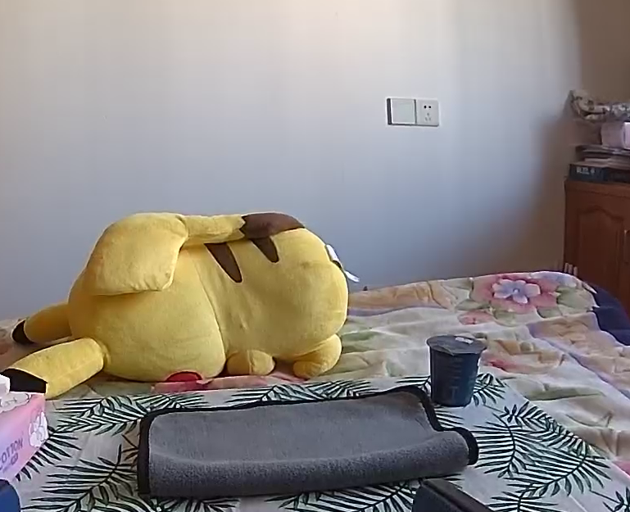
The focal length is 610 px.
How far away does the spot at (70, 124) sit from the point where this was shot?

1.70 m

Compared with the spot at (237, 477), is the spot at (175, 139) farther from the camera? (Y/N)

Y

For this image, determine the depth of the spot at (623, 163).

1.78 m

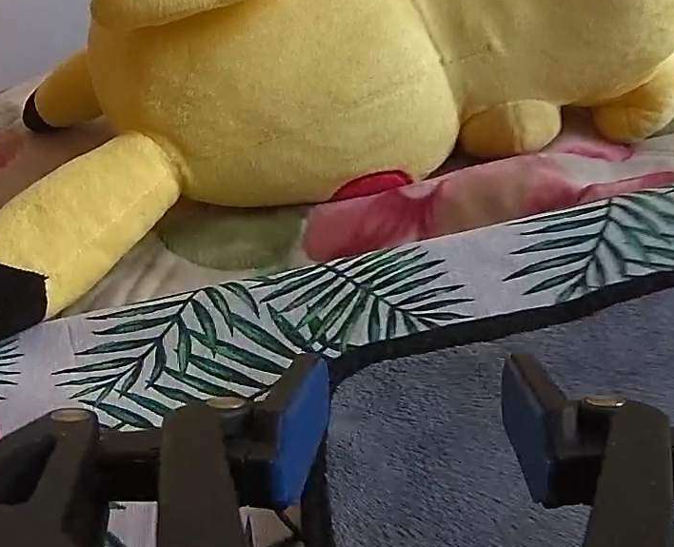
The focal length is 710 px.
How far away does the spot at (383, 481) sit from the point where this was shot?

0.21 m

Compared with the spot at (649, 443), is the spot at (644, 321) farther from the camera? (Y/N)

Y

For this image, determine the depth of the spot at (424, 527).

0.20 m

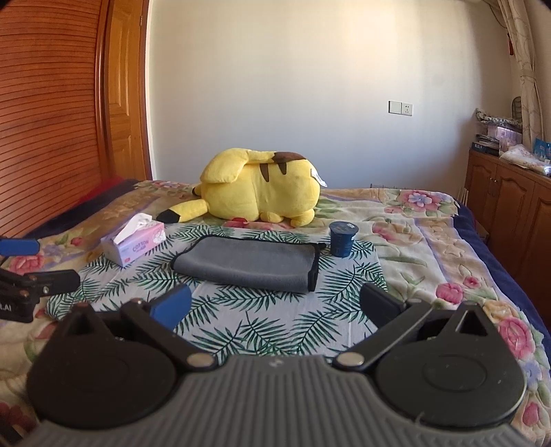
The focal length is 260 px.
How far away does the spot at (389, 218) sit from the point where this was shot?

0.81 m

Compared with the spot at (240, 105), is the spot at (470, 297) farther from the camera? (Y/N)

N

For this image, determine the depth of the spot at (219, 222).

0.78 m

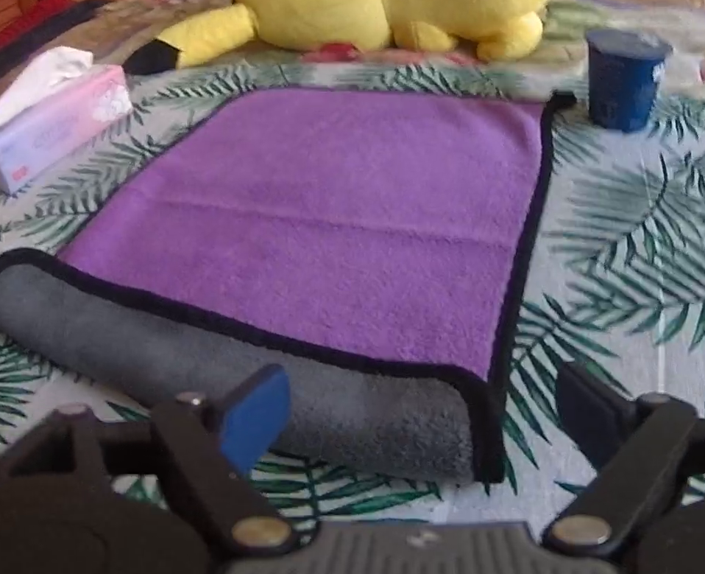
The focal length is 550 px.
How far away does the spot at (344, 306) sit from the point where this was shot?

0.26 m

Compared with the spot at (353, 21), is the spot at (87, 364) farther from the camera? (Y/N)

N

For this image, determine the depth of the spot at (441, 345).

0.23 m

